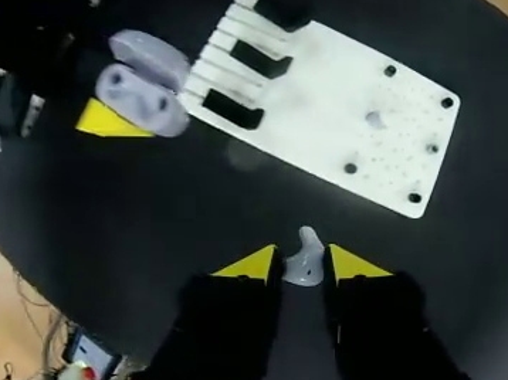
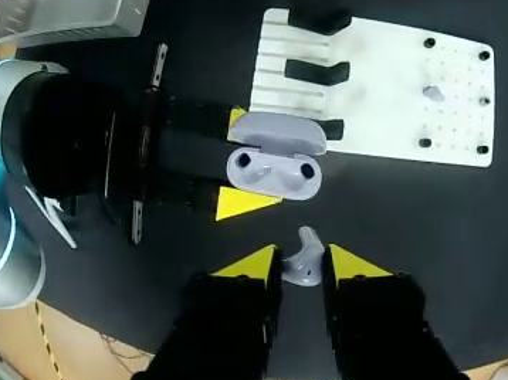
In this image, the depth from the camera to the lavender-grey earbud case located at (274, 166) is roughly 15 cm.
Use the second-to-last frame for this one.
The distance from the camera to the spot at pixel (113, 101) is 14 cm.
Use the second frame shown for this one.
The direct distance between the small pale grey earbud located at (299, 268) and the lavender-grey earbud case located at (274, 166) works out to 6 cm.
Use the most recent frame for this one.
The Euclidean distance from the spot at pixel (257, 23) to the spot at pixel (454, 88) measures 25 cm.
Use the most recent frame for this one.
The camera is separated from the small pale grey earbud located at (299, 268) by 11 cm.
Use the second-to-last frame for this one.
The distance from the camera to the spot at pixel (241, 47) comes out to 28 cm.
